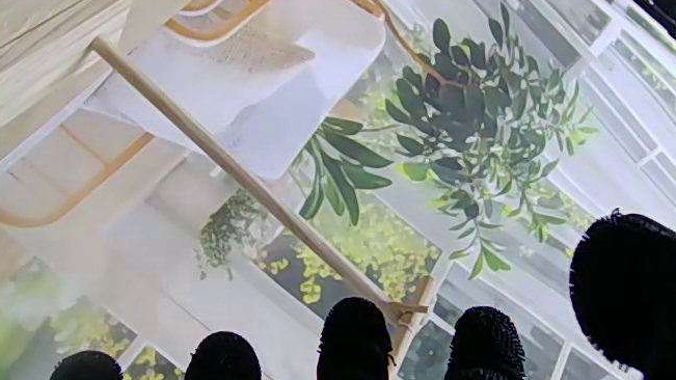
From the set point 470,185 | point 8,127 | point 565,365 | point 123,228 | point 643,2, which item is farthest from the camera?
point 643,2

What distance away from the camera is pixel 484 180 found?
79.5 centimetres

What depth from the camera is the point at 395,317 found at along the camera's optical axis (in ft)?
1.56

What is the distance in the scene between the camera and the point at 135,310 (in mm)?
573

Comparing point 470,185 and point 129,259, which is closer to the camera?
point 129,259

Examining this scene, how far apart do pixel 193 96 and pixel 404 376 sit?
1.339 feet

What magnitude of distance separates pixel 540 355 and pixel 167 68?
1.862 feet

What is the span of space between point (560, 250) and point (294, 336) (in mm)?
390

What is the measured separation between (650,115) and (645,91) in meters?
0.04

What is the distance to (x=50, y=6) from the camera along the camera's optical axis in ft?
1.24

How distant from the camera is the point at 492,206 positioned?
77.9cm

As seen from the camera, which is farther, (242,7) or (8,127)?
(242,7)

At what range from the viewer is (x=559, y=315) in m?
0.72

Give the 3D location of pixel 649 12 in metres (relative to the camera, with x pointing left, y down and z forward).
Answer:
(-0.538, -0.306, 0.973)

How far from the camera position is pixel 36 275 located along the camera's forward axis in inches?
21.87

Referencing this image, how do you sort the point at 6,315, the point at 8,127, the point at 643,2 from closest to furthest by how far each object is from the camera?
the point at 8,127 < the point at 6,315 < the point at 643,2

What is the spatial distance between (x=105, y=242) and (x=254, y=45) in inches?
12.18

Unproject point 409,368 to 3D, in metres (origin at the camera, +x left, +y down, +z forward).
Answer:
(-0.081, 0.201, 0.643)

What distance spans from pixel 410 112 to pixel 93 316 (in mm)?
469

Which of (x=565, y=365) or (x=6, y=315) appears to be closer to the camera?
(x=6, y=315)

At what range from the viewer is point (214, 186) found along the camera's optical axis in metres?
0.65

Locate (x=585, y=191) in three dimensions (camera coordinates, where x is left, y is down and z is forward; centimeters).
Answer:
(-36.8, 0.2, 84.5)

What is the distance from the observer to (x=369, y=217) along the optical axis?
711 millimetres
